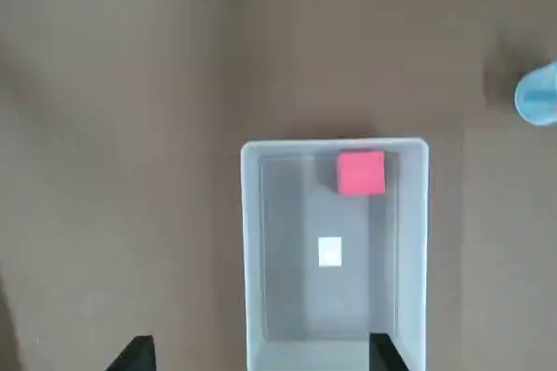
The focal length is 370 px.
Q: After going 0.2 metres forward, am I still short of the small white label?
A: yes
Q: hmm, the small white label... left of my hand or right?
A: right
